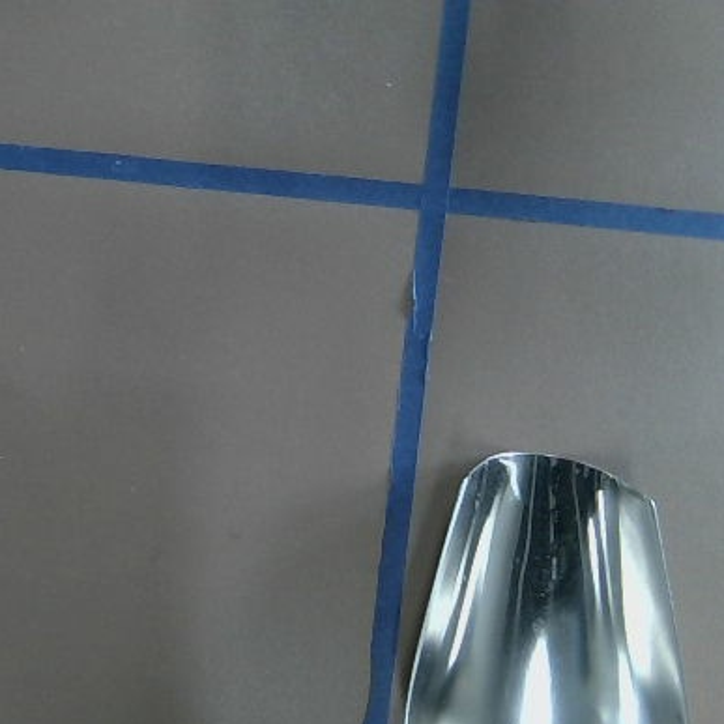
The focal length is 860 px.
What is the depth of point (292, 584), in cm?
33.5
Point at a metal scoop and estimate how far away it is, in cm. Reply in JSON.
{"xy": [545, 702], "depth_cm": 31.3}
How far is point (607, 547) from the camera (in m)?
0.315
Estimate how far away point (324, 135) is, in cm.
33.0
